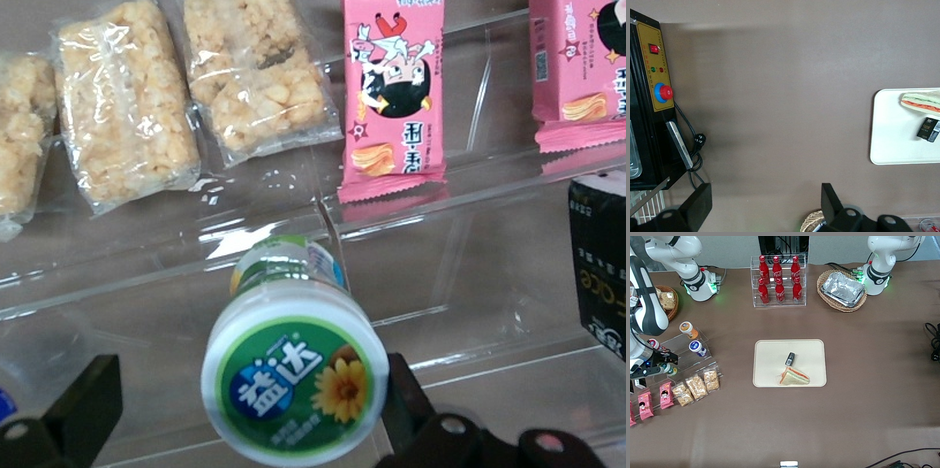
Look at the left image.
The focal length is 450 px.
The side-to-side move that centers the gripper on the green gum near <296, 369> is 0.014 m right.
